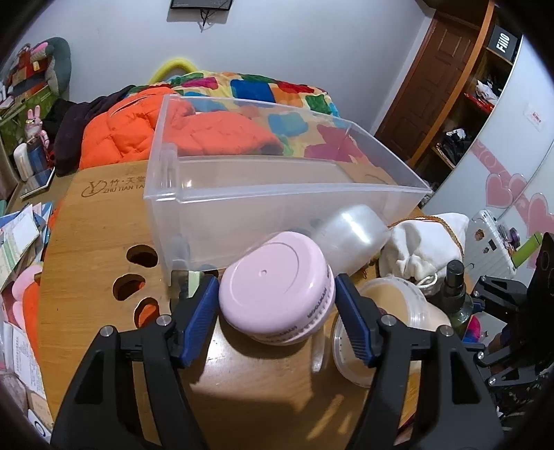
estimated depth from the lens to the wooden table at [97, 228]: 13.3 cm
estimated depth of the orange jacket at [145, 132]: 25.4 cm
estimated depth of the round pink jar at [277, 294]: 9.1 cm
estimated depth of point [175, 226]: 9.4 cm
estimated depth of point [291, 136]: 26.1 cm
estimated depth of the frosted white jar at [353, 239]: 12.5 cm
